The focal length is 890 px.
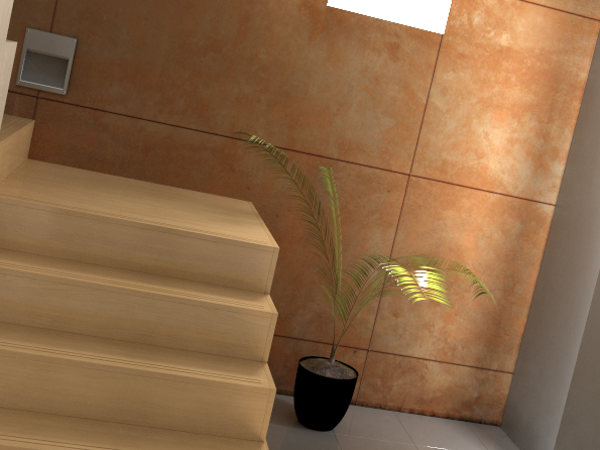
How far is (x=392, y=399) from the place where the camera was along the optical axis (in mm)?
4661

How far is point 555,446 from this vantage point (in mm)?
3932

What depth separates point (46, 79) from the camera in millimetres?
4075

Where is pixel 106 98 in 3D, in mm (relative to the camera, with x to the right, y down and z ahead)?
(-891, -584, 4135)

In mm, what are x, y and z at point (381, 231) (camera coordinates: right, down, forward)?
(409, 32, 4473)

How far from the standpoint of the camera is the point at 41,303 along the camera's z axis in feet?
9.92

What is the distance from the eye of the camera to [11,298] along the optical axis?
9.85 ft

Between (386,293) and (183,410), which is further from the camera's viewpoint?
(386,293)

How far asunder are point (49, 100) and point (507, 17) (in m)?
2.24

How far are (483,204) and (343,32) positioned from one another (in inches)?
44.6

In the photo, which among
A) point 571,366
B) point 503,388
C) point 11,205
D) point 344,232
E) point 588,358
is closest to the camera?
point 11,205

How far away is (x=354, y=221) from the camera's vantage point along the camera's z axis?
4.44 meters

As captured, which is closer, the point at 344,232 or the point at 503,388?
the point at 344,232

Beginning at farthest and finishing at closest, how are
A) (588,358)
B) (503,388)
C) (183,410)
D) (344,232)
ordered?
(503,388)
(344,232)
(588,358)
(183,410)

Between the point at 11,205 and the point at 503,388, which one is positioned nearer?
the point at 11,205

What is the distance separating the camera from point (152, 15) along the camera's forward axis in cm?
409

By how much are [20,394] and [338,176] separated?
2.02 m

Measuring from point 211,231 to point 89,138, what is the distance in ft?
3.55

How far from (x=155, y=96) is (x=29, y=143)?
0.60m

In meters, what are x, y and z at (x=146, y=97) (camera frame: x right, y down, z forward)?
(-0.71, -0.59, 4.16)

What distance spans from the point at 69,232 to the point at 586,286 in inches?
92.9

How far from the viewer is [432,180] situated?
14.6 ft

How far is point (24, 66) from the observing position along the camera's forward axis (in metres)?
4.07
